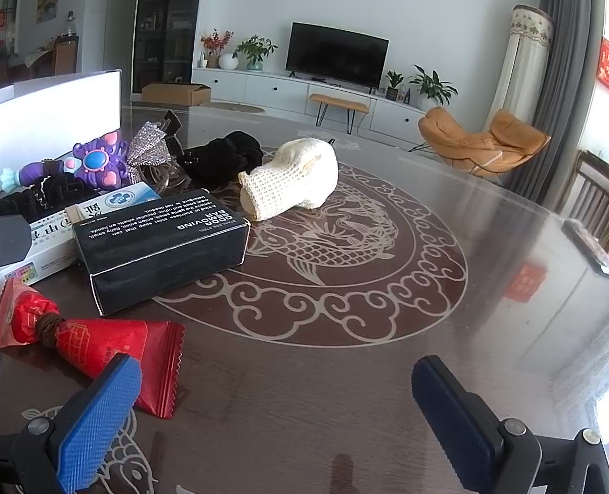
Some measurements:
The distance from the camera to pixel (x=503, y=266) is 300mm.
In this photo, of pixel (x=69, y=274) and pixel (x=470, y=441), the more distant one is pixel (x=69, y=274).
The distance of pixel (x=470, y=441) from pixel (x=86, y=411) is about 101mm.
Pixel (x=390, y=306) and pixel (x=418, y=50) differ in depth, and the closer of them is pixel (x=390, y=306).
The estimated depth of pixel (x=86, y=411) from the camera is 63mm.
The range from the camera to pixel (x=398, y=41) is 2368mm.
